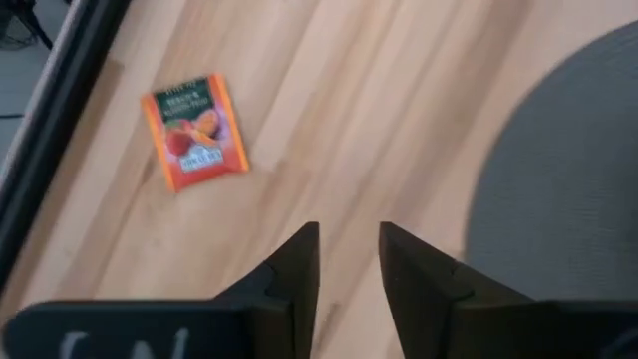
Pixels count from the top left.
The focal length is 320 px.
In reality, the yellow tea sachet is 6.4 centimeters wide.
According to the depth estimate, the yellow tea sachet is 24.1 centimeters from the camera.
